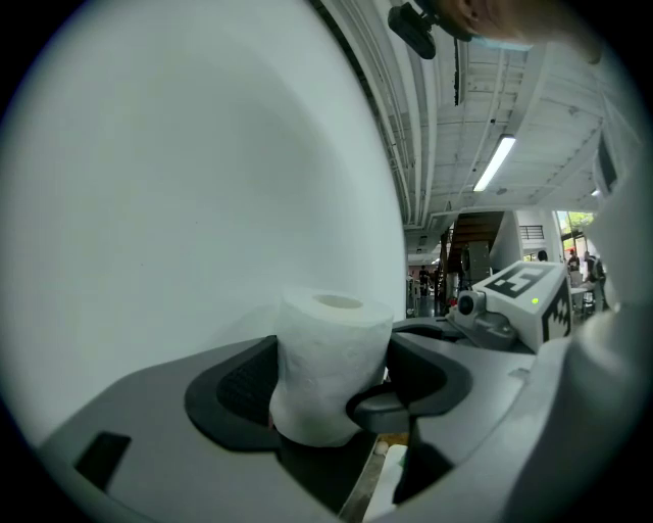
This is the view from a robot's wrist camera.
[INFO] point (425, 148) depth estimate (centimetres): 137.2
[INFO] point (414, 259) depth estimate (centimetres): 528.7
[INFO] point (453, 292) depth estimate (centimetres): 327.7
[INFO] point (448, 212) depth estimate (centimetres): 259.9
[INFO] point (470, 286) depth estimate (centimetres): 246.2
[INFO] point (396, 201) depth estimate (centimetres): 187.5
